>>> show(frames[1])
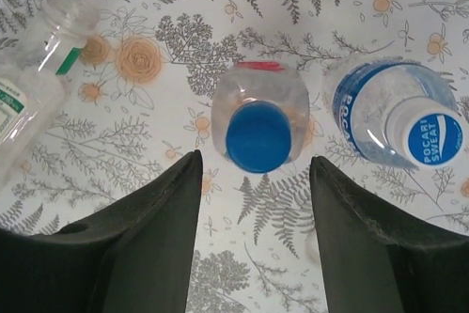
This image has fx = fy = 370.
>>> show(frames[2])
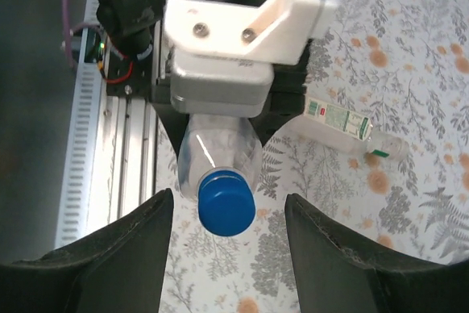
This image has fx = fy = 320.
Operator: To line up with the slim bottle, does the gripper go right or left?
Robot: Right
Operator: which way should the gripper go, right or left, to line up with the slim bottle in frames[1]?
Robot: Left
